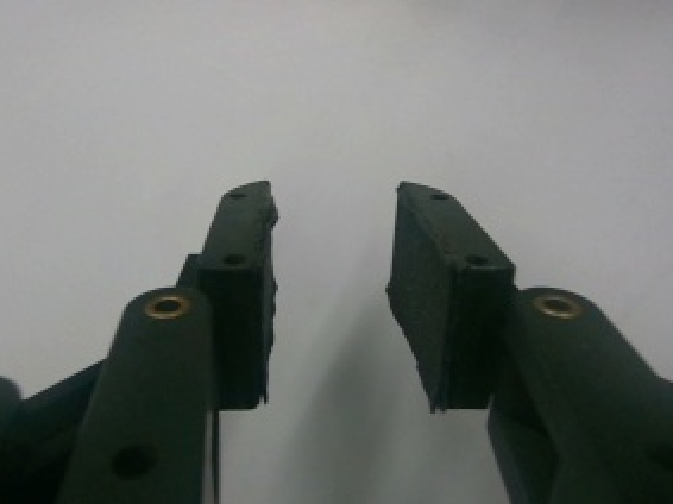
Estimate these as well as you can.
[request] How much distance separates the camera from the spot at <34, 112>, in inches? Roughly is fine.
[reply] The camera is 8 in from the spot at <34, 112>.
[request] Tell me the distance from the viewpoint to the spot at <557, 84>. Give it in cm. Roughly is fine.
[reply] It's roughly 17 cm from the lens.
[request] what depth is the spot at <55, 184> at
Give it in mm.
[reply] Close to 171 mm.
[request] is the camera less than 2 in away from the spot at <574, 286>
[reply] no
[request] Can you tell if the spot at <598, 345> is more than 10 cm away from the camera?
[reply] no
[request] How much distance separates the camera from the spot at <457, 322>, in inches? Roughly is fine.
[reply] It's 3 in away.
